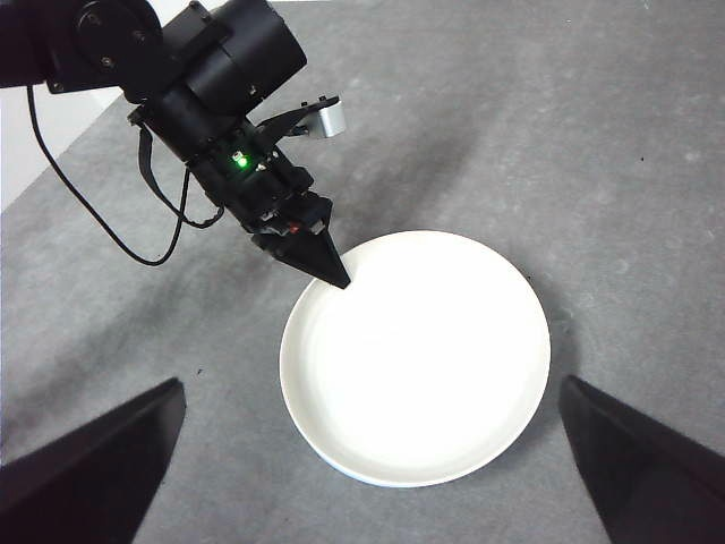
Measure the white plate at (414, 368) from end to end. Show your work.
True size ≈ 20.3 cm
Edges: (310, 443), (520, 275)
Apparent size = sqrt((520 - 310)^2 + (443 - 275)^2) = 269 px
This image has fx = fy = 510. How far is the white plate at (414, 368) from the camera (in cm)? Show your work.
Depth = focal length * true size / apparent size = 510 * 20.3 / 269 = 38.5 cm
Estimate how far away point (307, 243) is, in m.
0.409
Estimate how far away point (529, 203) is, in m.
0.485
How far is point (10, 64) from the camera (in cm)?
27.7
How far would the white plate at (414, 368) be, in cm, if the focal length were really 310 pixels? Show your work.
Depth = focal length * true size / apparent size = 310 * 20.3 / 269 = 23.4 cm
